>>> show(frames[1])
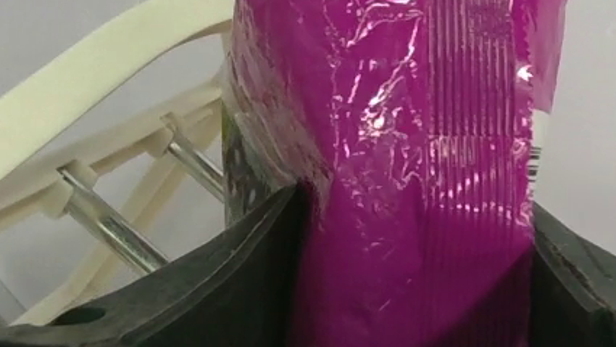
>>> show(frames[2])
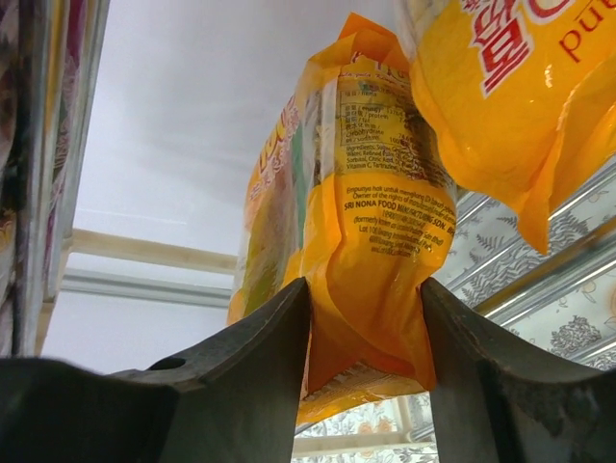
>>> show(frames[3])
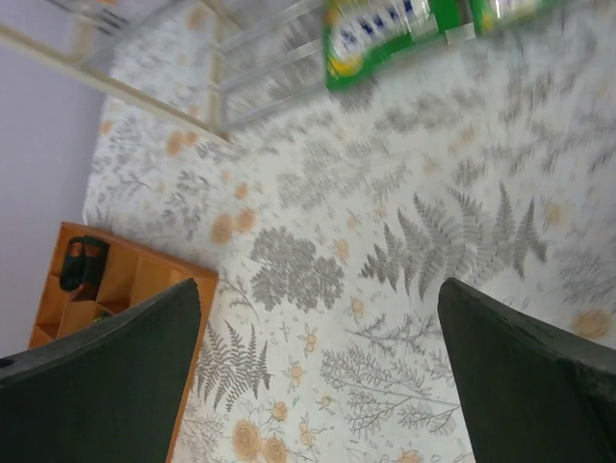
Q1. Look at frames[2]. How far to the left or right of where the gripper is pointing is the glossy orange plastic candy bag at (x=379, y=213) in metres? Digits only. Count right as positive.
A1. 0.005

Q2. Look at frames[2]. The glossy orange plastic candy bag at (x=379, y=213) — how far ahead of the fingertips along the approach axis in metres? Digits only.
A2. 0.006

